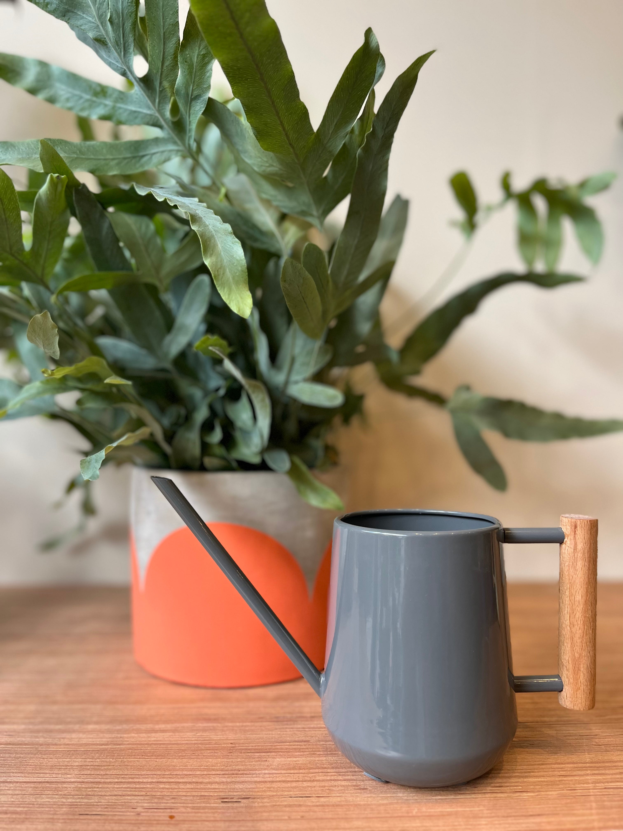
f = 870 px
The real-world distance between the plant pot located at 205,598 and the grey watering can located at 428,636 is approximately 211 mm.
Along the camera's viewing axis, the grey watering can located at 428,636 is 508 mm out.
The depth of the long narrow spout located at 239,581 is 567 mm.
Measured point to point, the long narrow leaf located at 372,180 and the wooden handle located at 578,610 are 306 mm apart.
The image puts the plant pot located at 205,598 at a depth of 658 mm.
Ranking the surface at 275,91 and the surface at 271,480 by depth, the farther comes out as the surface at 271,480.
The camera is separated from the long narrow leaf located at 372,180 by 580 mm.
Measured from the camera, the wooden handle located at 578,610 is 534 mm away.
